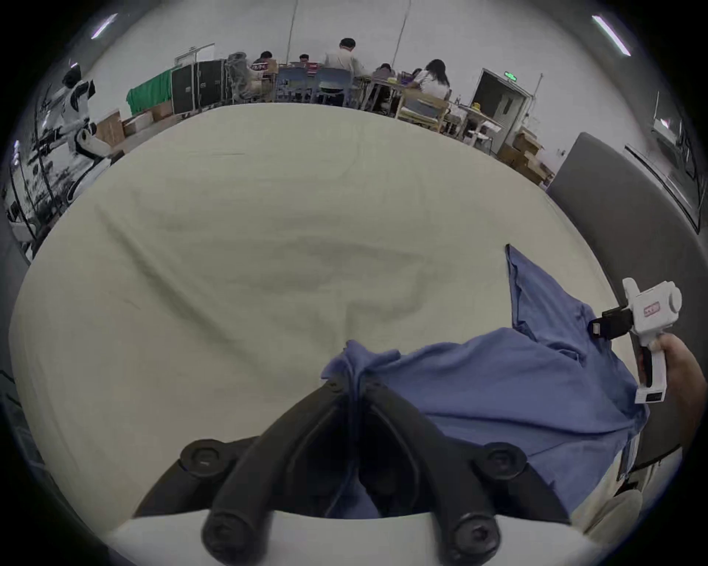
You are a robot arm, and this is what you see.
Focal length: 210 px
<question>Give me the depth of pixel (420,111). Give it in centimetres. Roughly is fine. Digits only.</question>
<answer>181</answer>
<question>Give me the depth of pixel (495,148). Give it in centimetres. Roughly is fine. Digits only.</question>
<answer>434</answer>
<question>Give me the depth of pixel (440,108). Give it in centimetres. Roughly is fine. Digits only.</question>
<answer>171</answer>
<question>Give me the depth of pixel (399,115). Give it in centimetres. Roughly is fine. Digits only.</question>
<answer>188</answer>
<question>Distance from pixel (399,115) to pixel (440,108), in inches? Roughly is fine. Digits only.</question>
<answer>19</answer>
